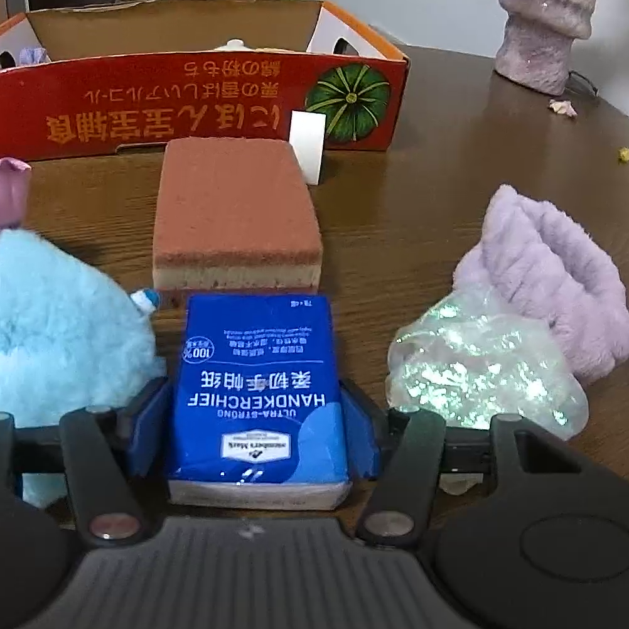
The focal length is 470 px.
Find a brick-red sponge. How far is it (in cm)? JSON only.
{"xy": [233, 204], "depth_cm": 20.5}
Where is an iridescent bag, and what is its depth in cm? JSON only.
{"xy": [482, 368], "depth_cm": 12.3}
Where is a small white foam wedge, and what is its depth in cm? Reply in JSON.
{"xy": [307, 143], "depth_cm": 26.7}
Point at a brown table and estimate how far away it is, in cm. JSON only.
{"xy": [444, 155], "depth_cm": 32.8}
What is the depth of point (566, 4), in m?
0.412
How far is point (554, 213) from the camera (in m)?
0.190
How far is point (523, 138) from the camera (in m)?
0.376
